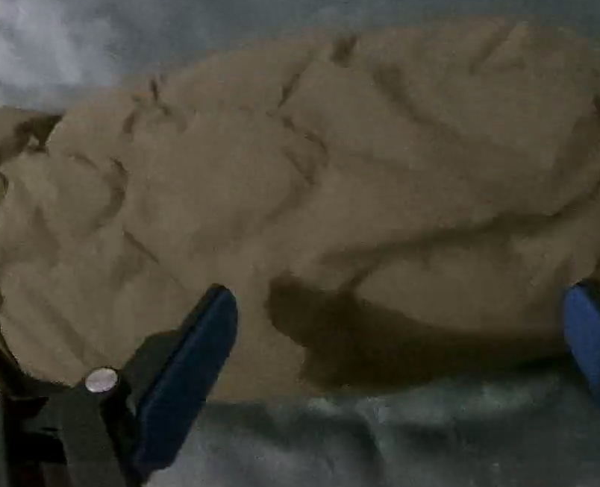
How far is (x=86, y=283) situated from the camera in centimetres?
20.7

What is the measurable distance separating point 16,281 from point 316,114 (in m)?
0.196

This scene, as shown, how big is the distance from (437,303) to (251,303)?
68 millimetres

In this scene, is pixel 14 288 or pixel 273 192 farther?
pixel 14 288

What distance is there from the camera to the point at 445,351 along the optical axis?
142 millimetres

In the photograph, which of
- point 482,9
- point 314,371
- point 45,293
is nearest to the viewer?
point 314,371

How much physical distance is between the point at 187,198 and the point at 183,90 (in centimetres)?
6.9

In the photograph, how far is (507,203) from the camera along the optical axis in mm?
147

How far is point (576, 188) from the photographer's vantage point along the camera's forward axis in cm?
14.0

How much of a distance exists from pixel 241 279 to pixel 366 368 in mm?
58

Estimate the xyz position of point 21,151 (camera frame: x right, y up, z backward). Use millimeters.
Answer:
(-203, 53, -281)

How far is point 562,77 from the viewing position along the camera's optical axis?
0.155 metres

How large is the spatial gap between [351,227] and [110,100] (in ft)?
0.591

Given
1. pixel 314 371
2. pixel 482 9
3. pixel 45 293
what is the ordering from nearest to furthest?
pixel 314 371 < pixel 482 9 < pixel 45 293

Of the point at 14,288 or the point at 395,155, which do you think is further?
the point at 14,288

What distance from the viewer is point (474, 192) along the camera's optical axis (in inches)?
6.04

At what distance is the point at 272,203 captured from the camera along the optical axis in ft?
0.597

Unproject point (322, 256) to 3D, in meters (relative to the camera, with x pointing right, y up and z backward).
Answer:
(0.008, -0.005, -0.166)

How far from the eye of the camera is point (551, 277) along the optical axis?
0.438ft

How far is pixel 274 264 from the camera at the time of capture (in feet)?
0.565

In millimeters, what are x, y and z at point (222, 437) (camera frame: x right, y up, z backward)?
(-31, -72, -158)

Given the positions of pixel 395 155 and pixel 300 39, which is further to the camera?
pixel 300 39

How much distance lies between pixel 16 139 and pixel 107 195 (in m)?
0.136
